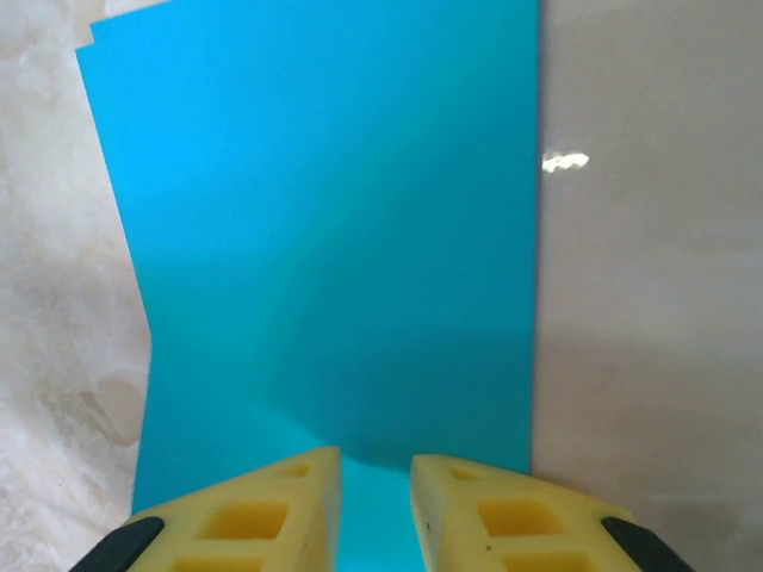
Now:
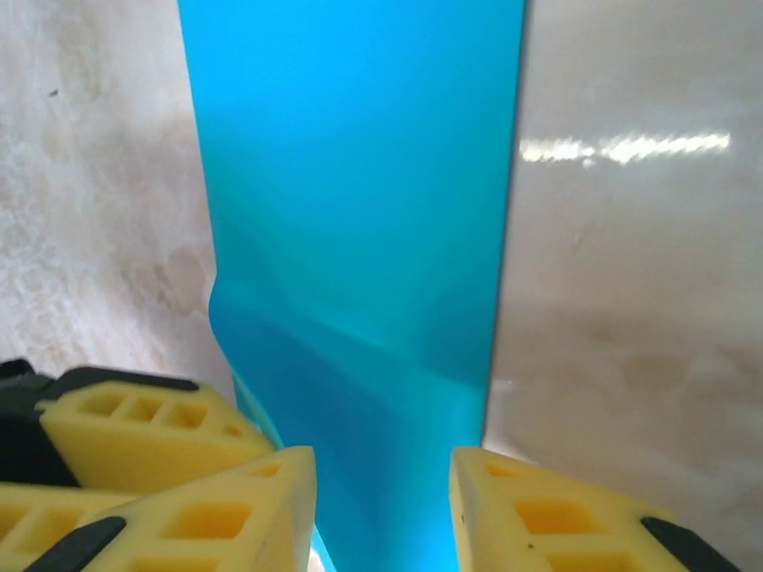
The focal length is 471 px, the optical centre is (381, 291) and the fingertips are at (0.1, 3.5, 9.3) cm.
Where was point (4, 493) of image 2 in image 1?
out of view
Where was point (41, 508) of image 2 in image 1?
out of view
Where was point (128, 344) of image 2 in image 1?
[55, 474]
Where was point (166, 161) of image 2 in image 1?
[86, 281]
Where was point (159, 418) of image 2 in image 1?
out of view
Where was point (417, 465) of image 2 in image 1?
out of view
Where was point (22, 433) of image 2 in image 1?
out of view
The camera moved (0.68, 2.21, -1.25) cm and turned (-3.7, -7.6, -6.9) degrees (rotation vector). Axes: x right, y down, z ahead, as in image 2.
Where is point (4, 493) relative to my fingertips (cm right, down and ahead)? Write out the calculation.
In image 1: out of view, so can't triangulate
Depth ~ 8.8 cm
Right of the camera ~ -7.2 cm
Down from the camera ~ 3.8 cm
Offset = (right, down, depth) - fingertips = (-7.2, 3.8, 8.8) - (0.1, 3.5, 9.3) = (-7.3, 0.3, -0.5) cm
Between the fingers? no
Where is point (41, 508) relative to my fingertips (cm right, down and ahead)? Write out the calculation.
In image 1: out of view, so can't triangulate
Depth ~ 8.4 cm
Right of the camera = (x - centre x) * depth / focal length = (41 - 381) * 8.4 / 471 = -6.1 cm
Down from the camera = (y - centre y) * depth / focal length = (508 - 291) * 8.4 / 471 = 3.9 cm
Offset = (right, down, depth) - fingertips = (-6.1, 3.9, 8.4) - (0.1, 3.5, 9.3) = (-6.2, 0.4, -0.9) cm
Between the fingers? no
